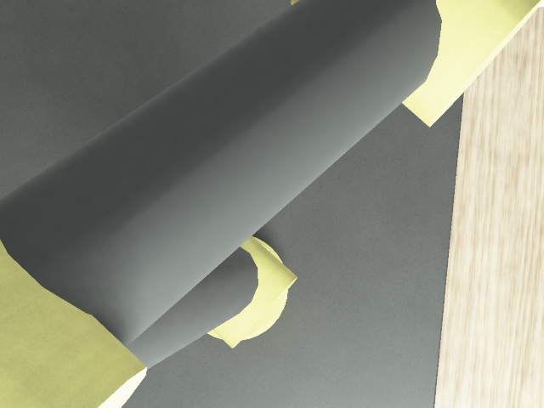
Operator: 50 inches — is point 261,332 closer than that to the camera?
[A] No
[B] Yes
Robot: B
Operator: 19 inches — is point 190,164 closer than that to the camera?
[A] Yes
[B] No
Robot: A
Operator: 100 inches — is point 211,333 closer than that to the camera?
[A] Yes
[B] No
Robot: A
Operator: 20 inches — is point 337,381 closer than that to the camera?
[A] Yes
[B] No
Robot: B
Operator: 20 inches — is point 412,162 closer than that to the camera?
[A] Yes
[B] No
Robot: B
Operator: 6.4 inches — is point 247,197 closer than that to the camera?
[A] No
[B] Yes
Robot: A
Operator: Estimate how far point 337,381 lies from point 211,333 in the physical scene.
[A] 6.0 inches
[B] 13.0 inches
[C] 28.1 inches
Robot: A
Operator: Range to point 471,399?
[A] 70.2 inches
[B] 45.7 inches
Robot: A
